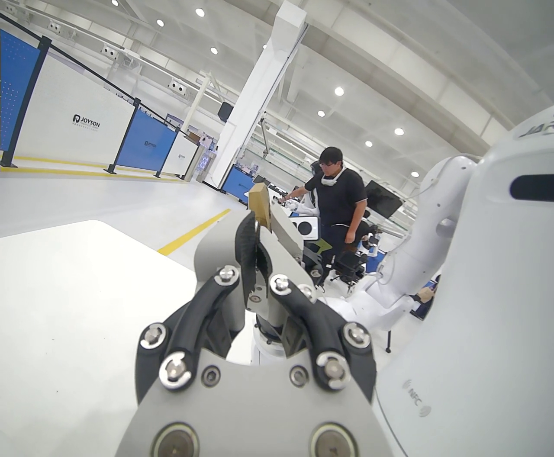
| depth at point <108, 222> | 1830 mm |
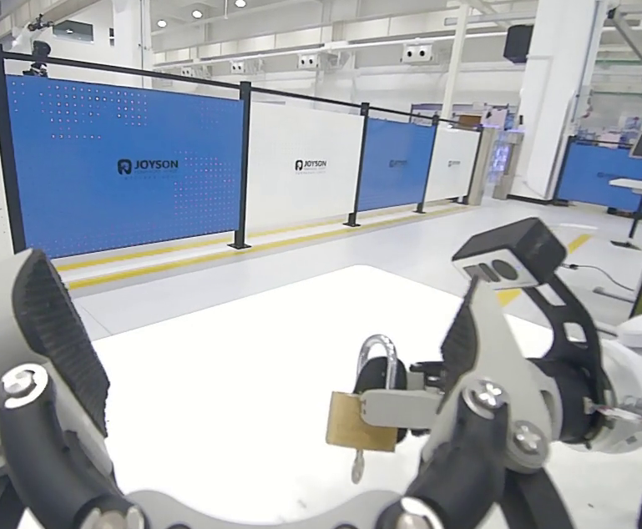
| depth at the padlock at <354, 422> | 258 mm |
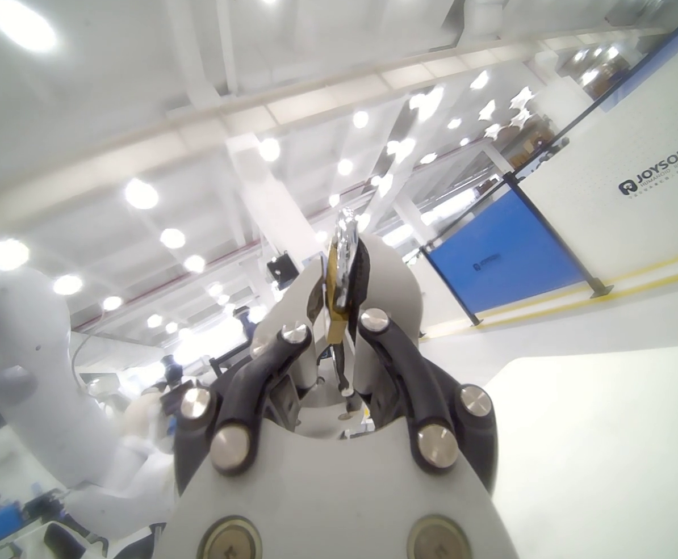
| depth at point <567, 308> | 2122 mm |
